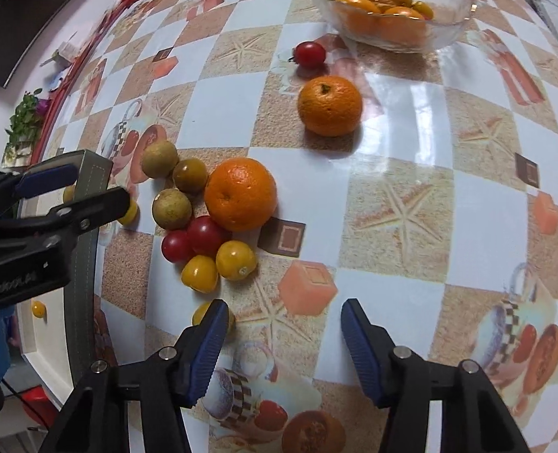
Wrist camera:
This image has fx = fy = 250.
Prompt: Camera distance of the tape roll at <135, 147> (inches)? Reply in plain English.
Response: I can't see the tape roll here.

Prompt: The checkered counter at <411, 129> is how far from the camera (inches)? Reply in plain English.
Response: It's roughly 4.9 in from the lens.

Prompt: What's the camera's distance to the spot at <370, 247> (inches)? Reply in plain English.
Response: The depth is 4.9 in.

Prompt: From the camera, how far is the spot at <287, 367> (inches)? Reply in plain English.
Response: 4.9 in, roughly.

